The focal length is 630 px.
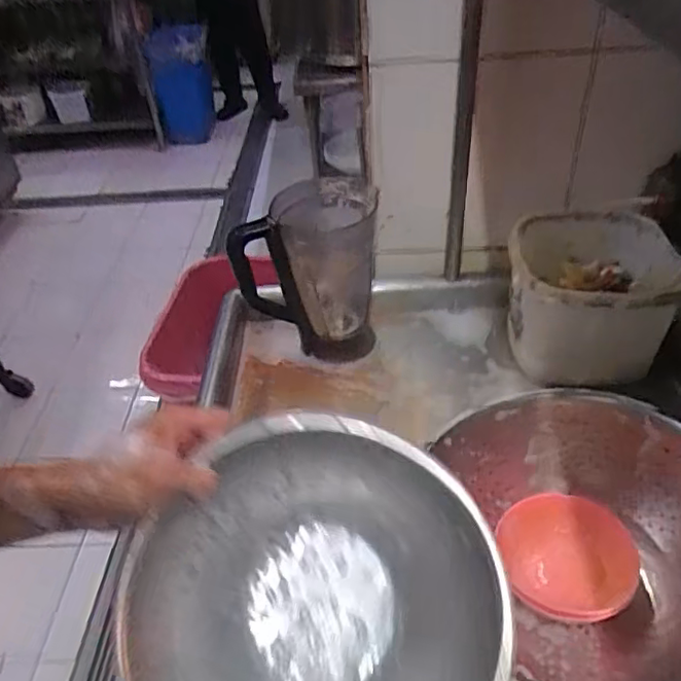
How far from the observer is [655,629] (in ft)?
2.01

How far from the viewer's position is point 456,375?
945 mm

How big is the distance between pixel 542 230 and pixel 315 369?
1.350ft

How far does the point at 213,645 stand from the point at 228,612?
1.03 inches

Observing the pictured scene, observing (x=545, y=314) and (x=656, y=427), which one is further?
(x=545, y=314)

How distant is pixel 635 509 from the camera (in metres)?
0.69

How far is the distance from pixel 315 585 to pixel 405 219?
0.68m

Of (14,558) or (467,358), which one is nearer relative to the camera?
(467,358)

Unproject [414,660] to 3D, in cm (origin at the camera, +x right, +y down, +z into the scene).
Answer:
(5.6, 24.4, 48.0)

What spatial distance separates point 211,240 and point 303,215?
6.341 feet

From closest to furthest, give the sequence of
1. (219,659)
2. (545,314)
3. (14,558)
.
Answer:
(219,659) < (545,314) < (14,558)

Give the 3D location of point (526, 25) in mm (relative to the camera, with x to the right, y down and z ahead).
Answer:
(222, -377, 754)

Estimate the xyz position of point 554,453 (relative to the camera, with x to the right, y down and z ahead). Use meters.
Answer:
(0.248, 0.130, 0.731)

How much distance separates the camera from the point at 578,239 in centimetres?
96.3

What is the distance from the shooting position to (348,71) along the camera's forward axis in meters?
1.86

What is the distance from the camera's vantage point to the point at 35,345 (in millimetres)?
2426

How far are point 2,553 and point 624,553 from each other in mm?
1410

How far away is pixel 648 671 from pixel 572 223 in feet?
2.02

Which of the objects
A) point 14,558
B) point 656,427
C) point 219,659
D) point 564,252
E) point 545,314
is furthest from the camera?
point 14,558

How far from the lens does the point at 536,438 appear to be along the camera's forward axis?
0.73 metres

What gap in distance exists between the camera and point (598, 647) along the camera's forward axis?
2.009 feet

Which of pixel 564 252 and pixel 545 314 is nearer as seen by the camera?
pixel 545 314

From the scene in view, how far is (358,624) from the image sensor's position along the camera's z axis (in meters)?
0.50
